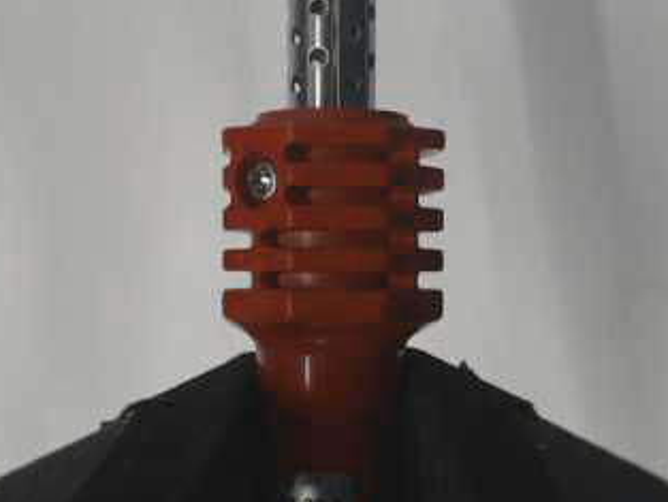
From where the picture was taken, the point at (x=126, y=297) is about 8.9 in away.
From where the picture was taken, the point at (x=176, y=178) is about 8.7 in away.
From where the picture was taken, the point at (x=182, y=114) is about 8.6 in away.
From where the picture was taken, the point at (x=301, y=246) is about 5.8 in away.
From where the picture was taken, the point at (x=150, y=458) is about 4.3 in away.
